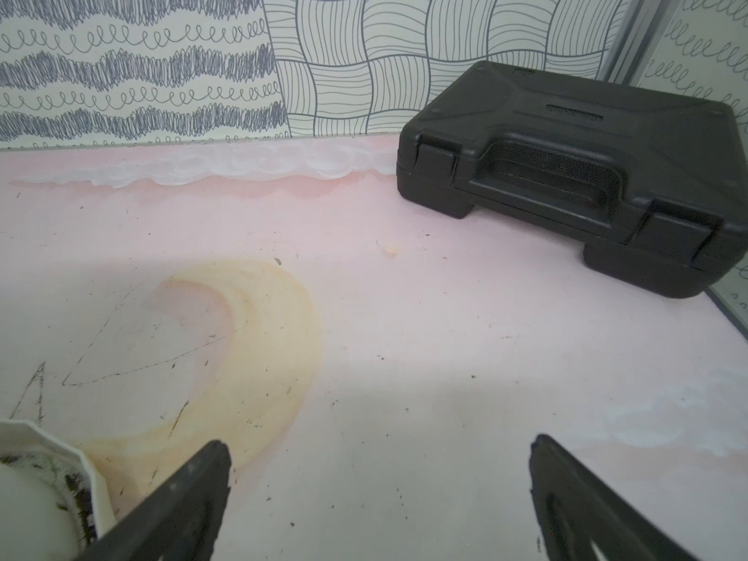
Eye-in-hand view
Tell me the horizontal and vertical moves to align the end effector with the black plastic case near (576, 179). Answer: Right by 14.4 cm, up by 4.3 cm
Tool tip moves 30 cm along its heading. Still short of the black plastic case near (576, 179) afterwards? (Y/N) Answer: N
